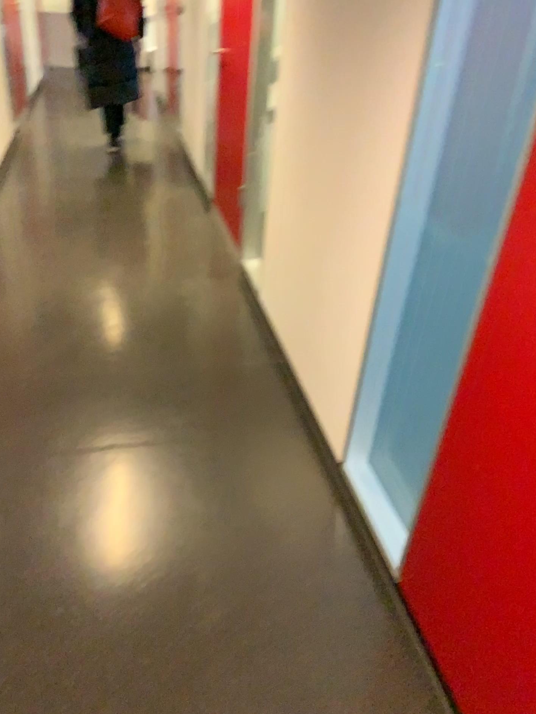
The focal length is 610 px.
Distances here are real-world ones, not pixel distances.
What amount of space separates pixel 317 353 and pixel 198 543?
0.78 metres

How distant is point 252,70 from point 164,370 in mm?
1606

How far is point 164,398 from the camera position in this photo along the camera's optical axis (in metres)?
2.45

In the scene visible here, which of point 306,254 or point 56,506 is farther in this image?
point 306,254

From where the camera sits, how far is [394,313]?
1.75m

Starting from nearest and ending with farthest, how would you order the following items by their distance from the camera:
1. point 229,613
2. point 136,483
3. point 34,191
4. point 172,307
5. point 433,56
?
point 433,56 < point 229,613 < point 136,483 < point 172,307 < point 34,191

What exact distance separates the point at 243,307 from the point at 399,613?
184 centimetres

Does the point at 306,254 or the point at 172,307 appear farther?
the point at 172,307

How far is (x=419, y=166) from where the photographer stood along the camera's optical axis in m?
1.52

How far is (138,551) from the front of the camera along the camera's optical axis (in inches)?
70.9

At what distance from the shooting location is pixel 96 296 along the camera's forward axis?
315 cm

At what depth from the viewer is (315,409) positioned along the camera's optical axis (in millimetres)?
2260

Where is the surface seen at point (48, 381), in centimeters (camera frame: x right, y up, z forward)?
(-90, -10, 249)

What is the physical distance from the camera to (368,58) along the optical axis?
5.46ft

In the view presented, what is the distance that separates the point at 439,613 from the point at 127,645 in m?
0.78

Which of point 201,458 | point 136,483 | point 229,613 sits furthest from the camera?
point 201,458

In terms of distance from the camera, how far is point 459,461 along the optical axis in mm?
1325

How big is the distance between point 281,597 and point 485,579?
0.66 meters

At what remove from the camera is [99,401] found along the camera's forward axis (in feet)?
7.86

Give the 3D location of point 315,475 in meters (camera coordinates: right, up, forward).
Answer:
(0.17, -0.42, 2.15)

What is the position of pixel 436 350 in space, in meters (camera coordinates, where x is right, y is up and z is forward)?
(0.44, 0.02, 1.58)

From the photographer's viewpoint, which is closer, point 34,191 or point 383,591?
point 383,591

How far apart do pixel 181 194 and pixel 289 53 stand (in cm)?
253
